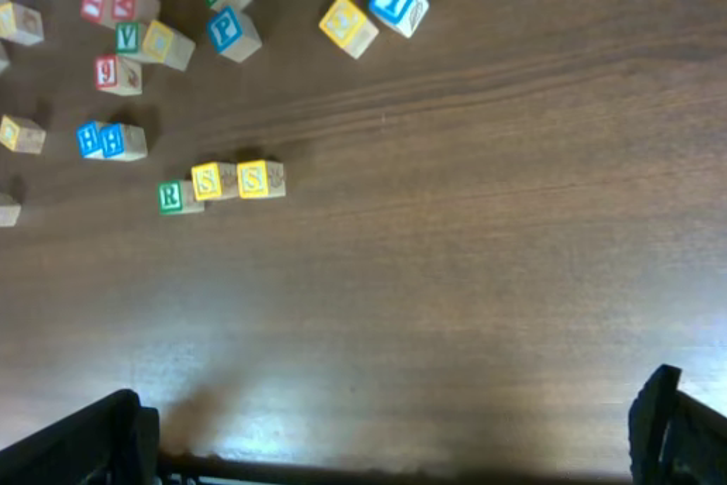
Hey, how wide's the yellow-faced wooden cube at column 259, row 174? 42 mm
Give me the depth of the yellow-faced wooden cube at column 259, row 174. 404 mm
